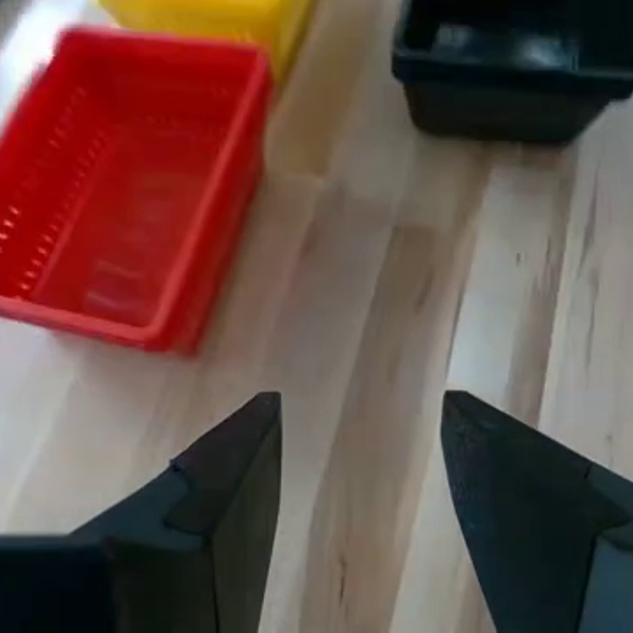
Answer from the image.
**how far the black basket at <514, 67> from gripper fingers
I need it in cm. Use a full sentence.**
The gap between the jaw tips and the black basket at <514, 67> is about 22.1 cm.

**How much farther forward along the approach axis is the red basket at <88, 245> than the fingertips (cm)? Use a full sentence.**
The axial distance from the jaws to the red basket at <88, 245> is 20.2 cm.

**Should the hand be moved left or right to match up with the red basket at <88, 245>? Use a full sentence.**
Horizontally, the red basket at <88, 245> is offset from the gripper to the left.

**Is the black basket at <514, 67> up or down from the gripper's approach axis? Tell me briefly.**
It's up in the gripper's frame.

